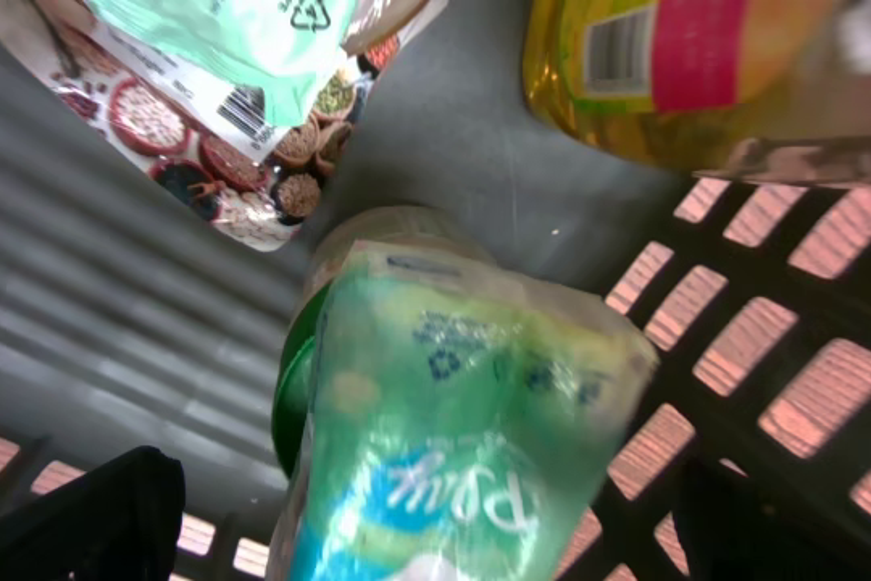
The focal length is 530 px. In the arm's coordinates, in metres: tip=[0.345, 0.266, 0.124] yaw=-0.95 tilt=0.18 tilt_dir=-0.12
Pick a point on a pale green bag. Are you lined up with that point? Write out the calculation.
Pale green bag: pixel (263, 42)
Spot straight below the gripper: (415, 476)
Error right in the picture ≈ -0.029 m
Error up in the picture ≈ 0.078 m
Picture right, in the arm's axes = (cos(yaw), sin(yaw)) = (cos(-0.95), sin(-0.95)) = (0.582, -0.813)
Picture up, in the arm's axes = (-sin(yaw), cos(yaw)) = (0.813, 0.582)
Move = error right × picture right + error up × picture up = -0.029 × (0.582, -0.813) + 0.078 × (0.813, 0.582) = (0.047, 0.069) m
Target = tip + move = (0.345, 0.266) + (0.047, 0.069) = (0.392, 0.335) m
Distance to move = √(0.047² + 0.069²) = 0.083 m
Lined up (within 0.02 m)? 0.083 ≥ 0.02, so no
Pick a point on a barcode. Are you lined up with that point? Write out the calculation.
Barcode: pixel (242, 110)
Spot straight below the gripper: (415, 476)
Error right in the picture ≈ -0.038 m
Error up in the picture ≈ 0.063 m
Picture right, in the arm's axes = (cos(yaw), sin(yaw)) = (cos(-0.95), sin(-0.95)) = (0.582, -0.813)
Picture up, in the arm's axes = (-sin(yaw), cos(yaw)) = (0.813, 0.582)
Move = error right × picture right + error up × picture up = -0.038 × (0.582, -0.813) + 0.063 × (0.813, 0.582) = (0.029, 0.068) m
Target = tip + move = (0.345, 0.266) + (0.029, 0.068) = (0.374, 0.334) m
Distance to move = √(0.029² + 0.068²) = 0.074 m
Lined up (within 0.02 m)? 0.074 ≥ 0.02, so no
